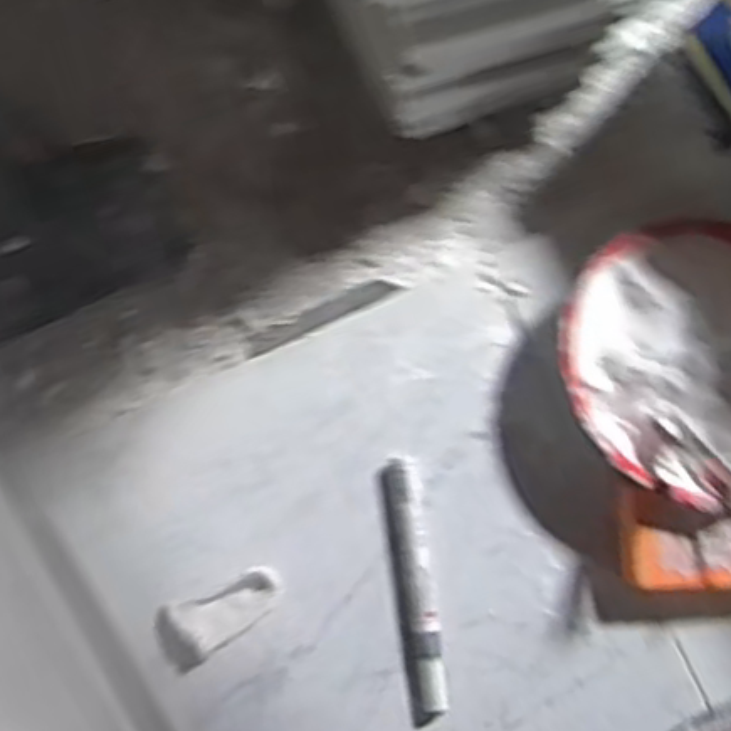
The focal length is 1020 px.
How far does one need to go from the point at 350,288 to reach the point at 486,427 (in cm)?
12.1

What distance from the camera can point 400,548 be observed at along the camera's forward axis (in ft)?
2.013

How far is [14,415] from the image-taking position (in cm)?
60.1

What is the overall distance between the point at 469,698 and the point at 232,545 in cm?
16.3

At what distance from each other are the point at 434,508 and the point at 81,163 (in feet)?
1.028

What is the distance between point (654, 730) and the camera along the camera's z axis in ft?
2.028

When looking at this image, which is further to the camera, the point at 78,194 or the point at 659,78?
the point at 659,78

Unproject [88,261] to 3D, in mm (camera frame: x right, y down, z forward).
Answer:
(-174, -65, 628)

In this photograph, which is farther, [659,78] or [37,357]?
[659,78]

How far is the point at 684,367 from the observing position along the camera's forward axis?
0.605 meters

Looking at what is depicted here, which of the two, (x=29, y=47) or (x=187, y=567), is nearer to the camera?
(x=187, y=567)

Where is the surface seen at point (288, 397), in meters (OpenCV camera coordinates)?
(-0.048, 0.019, 0.625)

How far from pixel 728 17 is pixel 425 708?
455mm

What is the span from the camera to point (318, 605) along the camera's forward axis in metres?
0.599

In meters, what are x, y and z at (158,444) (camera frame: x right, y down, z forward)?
(-0.125, 0.047, 0.609)

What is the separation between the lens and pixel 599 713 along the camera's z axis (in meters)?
0.611

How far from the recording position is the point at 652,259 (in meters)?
0.614

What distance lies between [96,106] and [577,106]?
1.062 ft

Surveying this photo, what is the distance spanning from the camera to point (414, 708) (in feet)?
1.975

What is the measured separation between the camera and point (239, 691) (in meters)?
0.584

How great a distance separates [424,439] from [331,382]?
6.6 centimetres
